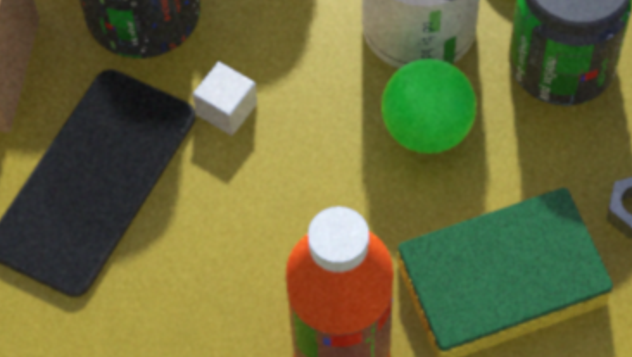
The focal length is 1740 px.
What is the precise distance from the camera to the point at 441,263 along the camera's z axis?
101.7cm

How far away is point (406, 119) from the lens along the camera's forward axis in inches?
40.83

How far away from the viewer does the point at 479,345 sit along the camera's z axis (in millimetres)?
1010

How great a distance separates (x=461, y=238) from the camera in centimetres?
102.3

